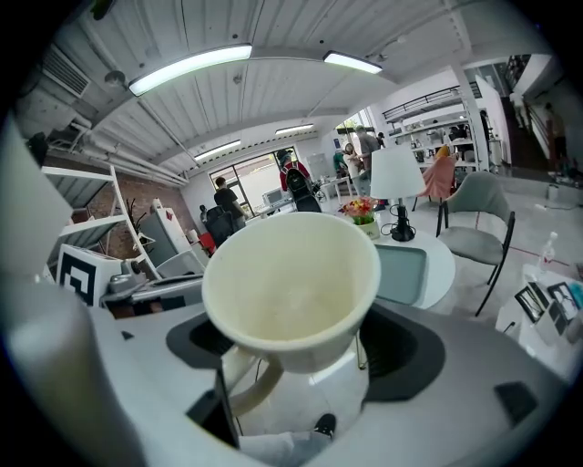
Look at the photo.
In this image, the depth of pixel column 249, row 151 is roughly 4.24m.
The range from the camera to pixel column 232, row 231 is 2.15m.
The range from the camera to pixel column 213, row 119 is 2.04m.
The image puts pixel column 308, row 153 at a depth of 4.83m.
